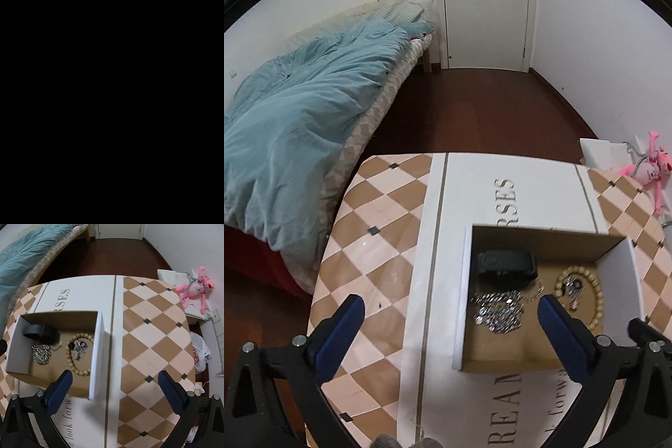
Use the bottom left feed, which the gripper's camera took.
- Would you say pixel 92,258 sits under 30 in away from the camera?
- no
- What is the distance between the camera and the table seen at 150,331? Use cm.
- Maybe 21.5 cm.
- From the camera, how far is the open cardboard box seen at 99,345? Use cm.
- It's 13.7 cm away.
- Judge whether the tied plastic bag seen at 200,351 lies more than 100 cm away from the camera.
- no
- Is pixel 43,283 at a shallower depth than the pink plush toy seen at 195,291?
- yes
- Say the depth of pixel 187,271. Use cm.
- It's roughly 64.5 cm from the lens.
